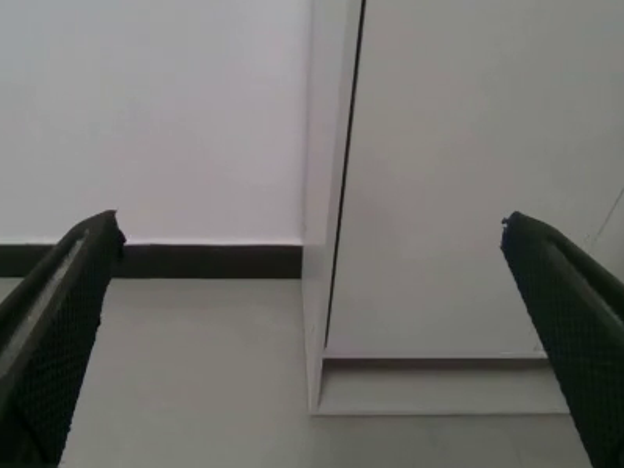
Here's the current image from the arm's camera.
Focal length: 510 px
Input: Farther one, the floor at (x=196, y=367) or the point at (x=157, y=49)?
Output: the floor at (x=196, y=367)
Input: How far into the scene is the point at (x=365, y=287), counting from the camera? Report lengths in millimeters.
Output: 479 millimetres
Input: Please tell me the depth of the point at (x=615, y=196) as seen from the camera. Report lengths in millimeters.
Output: 436 millimetres
